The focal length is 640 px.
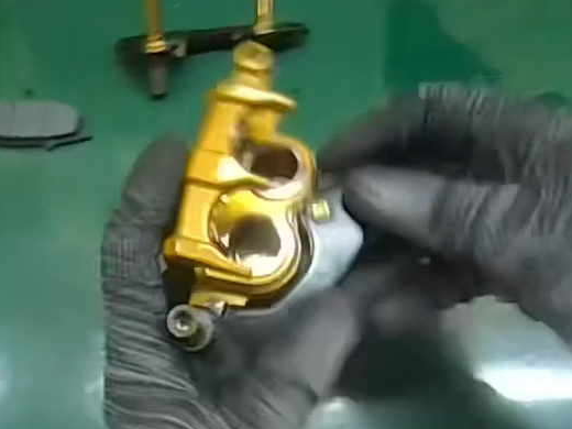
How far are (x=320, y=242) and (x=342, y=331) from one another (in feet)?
0.12

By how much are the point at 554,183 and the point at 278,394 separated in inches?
4.19

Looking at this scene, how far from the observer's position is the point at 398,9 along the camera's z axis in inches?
16.33

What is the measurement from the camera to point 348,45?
0.40 m

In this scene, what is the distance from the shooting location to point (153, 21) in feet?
1.09

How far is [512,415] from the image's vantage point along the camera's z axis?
383 millimetres

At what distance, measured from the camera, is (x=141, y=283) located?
0.711ft

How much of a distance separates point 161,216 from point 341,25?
0.738 feet

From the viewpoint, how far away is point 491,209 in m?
0.21

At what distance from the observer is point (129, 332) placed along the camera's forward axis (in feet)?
0.71

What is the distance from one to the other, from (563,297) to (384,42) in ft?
0.78

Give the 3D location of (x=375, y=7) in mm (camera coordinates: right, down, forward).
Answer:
(52, -129, 412)

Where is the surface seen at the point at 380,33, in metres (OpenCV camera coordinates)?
(0.054, -0.110, 0.404)

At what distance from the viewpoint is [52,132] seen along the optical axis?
13.11 inches

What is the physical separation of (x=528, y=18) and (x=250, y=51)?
25.1 cm

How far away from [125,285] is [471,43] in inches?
11.48

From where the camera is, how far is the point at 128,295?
0.703 ft

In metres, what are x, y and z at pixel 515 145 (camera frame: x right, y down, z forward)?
(0.073, -0.023, 0.229)
